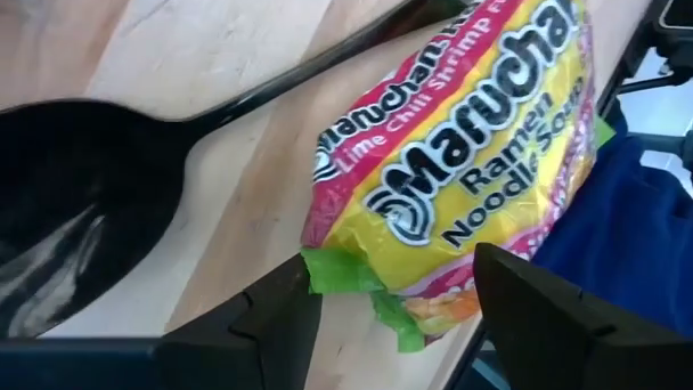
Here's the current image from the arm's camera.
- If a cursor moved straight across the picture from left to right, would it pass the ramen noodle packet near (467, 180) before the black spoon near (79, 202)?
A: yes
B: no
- B
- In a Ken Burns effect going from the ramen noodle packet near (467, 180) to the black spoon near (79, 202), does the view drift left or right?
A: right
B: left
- B
